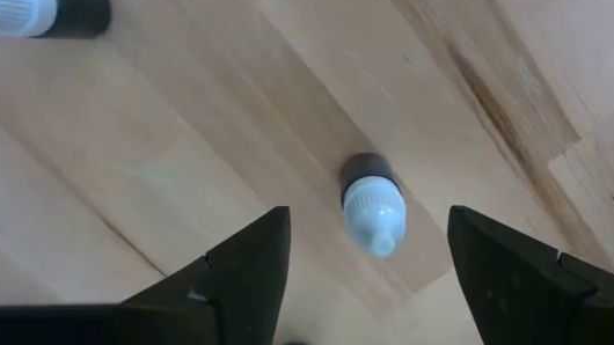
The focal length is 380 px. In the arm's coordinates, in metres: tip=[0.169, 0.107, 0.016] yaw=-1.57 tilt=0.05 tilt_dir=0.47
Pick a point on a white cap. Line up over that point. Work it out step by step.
White cap: at (372, 206)
Going straight down, the gripper lands at: (378, 227)
Gap right in the picture: about -0.002 m
Gap up in the picture: about 0.011 m
Picture right, in the arm's axes = (cos(yaw), sin(yaw)) = (cos(-1.57), sin(-1.57)) = (0.001, -1.000)
Picture up, in the arm's axes = (-sin(yaw), cos(yaw)) = (1.000, 0.001)
Move = gap right * picture right + gap up * picture up = -0.002 * (0.001, -1.000) + 0.011 * (1.000, 0.001) = (0.011, 0.002) m
Goal = tip + move = (0.169, 0.107) + (0.011, 0.002) = (0.180, 0.109) m
Length of the move = sqrt(0.011^2 + 0.002^2) = 0.011 m
Lined up before the move (within 0.02 m)? 0.011 < 0.02, so yes
